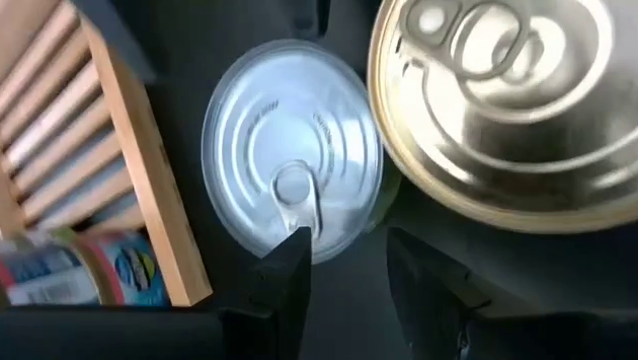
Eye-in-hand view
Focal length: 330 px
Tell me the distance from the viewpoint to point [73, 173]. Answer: 26.4 cm
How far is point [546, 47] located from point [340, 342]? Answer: 14.7 cm
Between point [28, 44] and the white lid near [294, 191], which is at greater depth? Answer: Point [28, 44]
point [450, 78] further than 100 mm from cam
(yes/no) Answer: No
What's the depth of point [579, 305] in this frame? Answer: 11.2 cm
